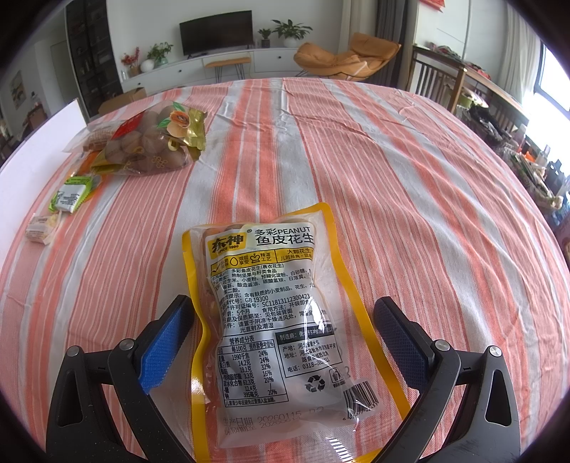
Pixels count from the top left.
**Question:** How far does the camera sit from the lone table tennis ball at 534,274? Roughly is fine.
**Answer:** no lone table tennis ball in view

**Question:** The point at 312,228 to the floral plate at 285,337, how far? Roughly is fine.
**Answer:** not in this picture

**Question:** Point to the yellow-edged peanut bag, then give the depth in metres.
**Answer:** 281,321, 0.09 meters

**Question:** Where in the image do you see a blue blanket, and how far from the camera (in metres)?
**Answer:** can't see any blue blanket

